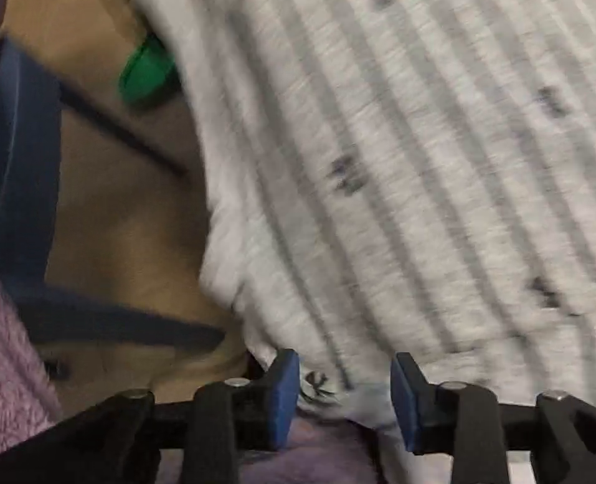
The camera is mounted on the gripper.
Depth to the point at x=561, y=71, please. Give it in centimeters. 21.0
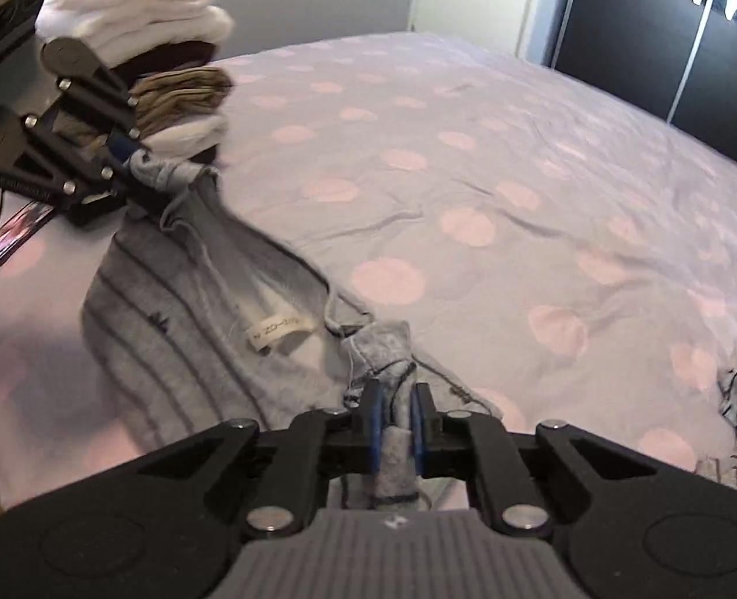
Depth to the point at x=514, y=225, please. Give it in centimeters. 54.4
